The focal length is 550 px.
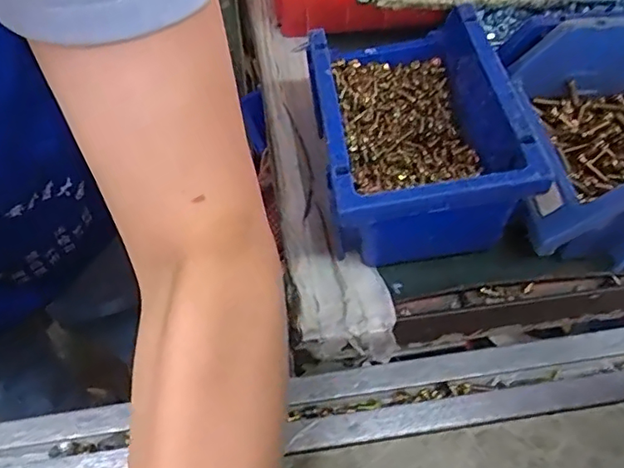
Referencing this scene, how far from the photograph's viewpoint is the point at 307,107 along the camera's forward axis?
39.0cm

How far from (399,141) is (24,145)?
1.124ft

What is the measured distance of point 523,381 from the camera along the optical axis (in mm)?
312

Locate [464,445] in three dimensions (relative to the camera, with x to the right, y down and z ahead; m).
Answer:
(0.079, 0.110, 0.287)

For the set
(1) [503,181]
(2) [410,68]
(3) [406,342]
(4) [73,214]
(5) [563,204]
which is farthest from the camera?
(4) [73,214]

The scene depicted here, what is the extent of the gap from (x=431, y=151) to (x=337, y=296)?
0.110 meters

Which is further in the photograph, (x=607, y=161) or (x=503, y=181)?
(x=607, y=161)

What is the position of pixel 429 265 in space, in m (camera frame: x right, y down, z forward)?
(0.067, 0.018, 0.319)

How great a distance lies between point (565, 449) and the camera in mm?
282

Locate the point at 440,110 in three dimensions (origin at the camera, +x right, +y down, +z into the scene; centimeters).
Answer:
(8.2, -7.9, 35.6)

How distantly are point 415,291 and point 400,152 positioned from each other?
0.084 metres

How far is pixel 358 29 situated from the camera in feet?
1.379

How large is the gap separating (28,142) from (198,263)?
0.357m

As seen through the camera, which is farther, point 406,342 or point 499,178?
point 406,342

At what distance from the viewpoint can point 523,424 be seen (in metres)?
0.290

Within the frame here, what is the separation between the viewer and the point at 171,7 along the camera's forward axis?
186 mm

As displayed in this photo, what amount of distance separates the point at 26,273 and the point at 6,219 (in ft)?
0.314

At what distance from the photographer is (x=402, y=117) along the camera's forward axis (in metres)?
0.356

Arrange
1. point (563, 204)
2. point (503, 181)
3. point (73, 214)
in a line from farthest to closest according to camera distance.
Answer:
point (73, 214) → point (563, 204) → point (503, 181)

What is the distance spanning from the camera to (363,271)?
1.043ft

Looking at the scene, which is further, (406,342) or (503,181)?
(406,342)

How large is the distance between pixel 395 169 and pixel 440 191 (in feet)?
0.212

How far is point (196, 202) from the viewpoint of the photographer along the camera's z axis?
0.703 feet
